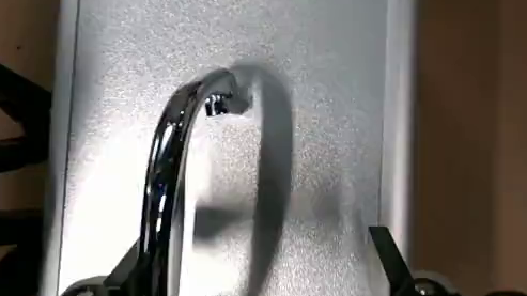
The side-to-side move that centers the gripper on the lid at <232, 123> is 16 mm left.
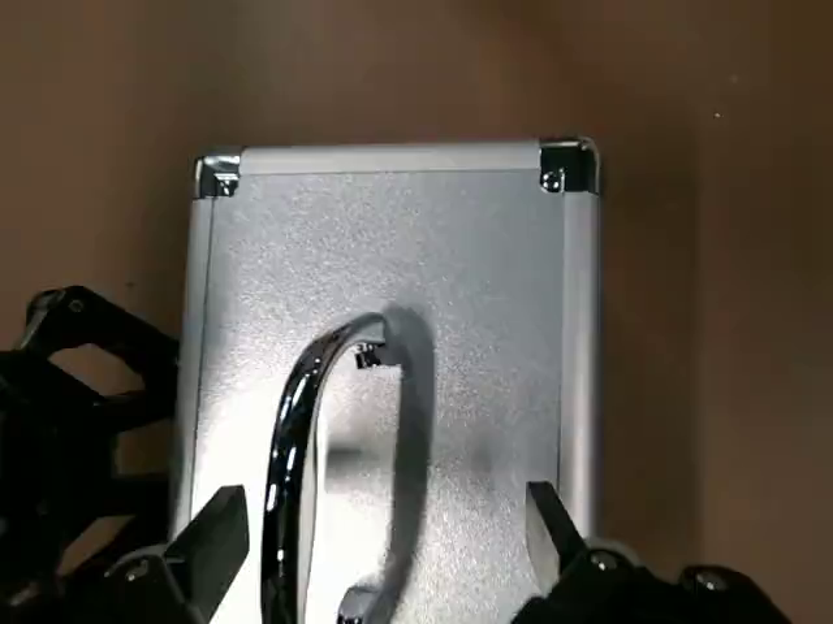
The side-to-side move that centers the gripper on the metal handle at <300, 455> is 23 mm left.
